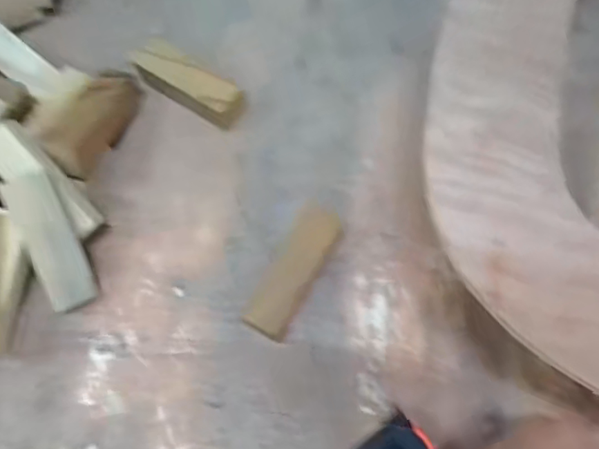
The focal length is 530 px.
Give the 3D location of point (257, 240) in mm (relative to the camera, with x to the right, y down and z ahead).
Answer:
(-43, 17, 546)

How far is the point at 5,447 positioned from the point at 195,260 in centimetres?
23.3

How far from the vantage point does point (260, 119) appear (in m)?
0.607

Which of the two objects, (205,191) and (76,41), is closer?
(205,191)

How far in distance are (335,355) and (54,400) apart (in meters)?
0.260

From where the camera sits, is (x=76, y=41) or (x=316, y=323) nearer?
(x=316, y=323)

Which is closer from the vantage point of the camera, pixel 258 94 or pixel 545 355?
pixel 545 355

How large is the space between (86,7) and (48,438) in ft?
1.677

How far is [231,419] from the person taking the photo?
47.8 cm

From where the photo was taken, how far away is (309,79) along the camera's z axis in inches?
24.79

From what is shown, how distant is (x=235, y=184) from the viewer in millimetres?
559

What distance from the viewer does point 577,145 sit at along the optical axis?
55.7 centimetres

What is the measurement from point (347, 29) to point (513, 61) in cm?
26.8

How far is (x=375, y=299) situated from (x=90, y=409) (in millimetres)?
282

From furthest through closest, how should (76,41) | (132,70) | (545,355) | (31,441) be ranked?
1. (76,41)
2. (132,70)
3. (31,441)
4. (545,355)

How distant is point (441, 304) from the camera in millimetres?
508

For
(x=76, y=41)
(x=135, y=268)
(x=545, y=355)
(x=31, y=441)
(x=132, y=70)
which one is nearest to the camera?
(x=545, y=355)

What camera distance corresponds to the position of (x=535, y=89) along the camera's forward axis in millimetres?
424

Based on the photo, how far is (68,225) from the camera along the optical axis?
19.67 inches

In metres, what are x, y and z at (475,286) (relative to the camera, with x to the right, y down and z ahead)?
(0.124, 0.044, 0.376)

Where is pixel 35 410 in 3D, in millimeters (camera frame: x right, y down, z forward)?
(-238, 168, 482)

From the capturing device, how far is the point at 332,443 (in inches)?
18.43

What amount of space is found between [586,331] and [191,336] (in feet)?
1.096
